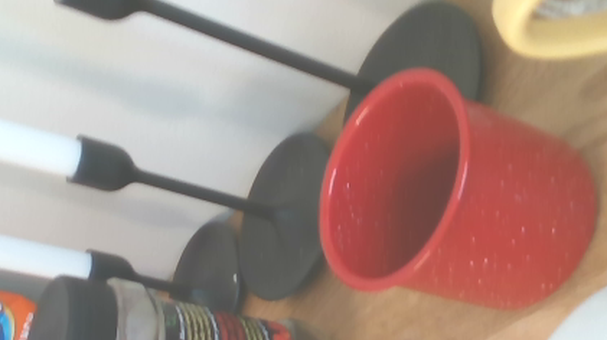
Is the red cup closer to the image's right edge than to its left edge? yes
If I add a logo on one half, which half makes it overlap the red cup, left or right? right
